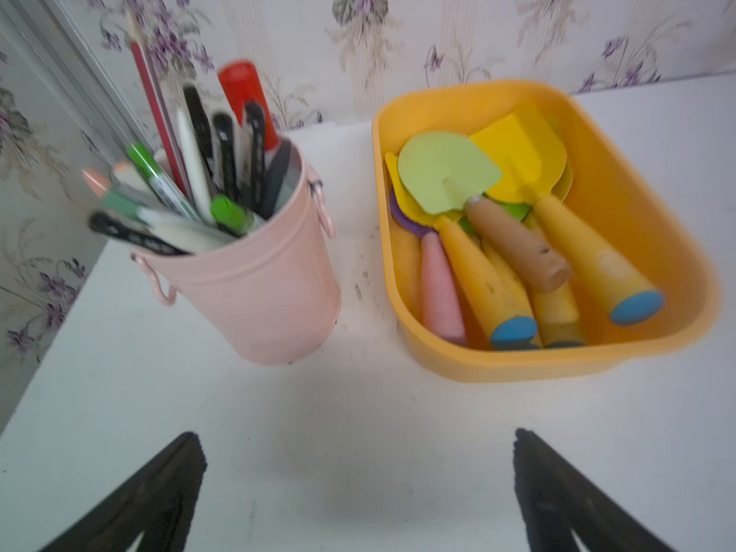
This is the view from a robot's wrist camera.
If the image were mistakenly rotated 180 degrees, which side of centre would the pink handle at pixel <167, 300> land on, right or left?
A) right
B) left
Answer: A
After a quarter turn to the right, which edge would the pink handle at pixel <167, 300> be closer to, the top or bottom?
A) bottom
B) top
Answer: B
